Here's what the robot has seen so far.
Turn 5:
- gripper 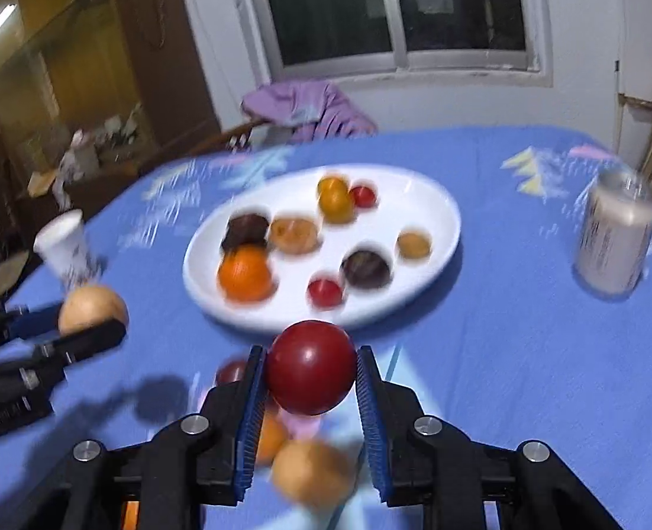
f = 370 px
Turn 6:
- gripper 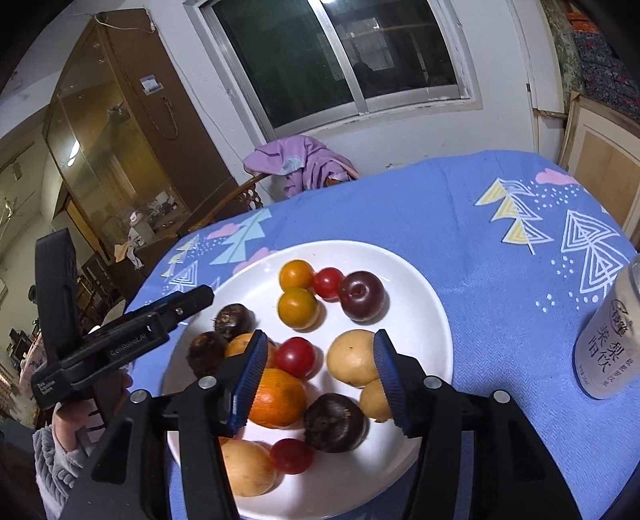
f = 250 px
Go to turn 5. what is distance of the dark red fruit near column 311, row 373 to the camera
10.9 centimetres
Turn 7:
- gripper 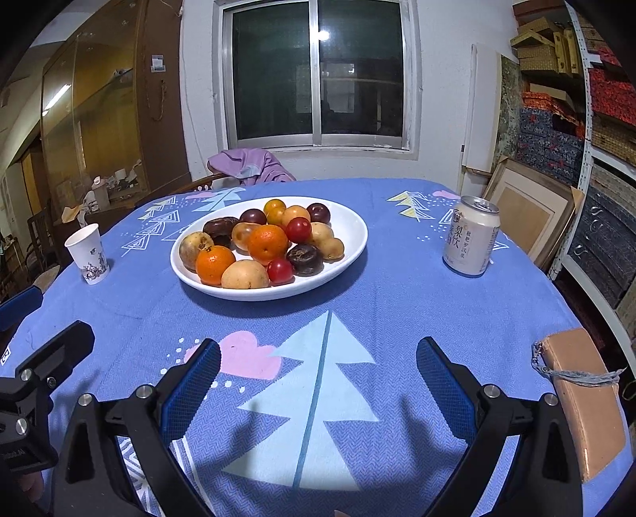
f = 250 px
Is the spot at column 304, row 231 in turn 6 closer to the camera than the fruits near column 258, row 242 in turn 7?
no
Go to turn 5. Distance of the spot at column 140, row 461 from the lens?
6.5 centimetres
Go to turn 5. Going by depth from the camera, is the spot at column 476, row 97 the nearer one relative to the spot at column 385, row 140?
no
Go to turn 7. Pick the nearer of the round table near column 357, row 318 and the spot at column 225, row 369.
the spot at column 225, row 369
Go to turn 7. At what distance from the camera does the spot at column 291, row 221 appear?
28.3 centimetres
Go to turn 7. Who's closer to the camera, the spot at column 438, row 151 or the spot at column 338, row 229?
the spot at column 338, row 229
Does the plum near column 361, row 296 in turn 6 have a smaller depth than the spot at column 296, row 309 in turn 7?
yes
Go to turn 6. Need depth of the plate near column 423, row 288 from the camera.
17.1 centimetres
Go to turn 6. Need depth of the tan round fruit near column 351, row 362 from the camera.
15.1 centimetres
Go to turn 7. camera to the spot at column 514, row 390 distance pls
14.1 centimetres
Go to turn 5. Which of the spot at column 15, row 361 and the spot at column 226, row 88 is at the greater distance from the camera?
the spot at column 226, row 88
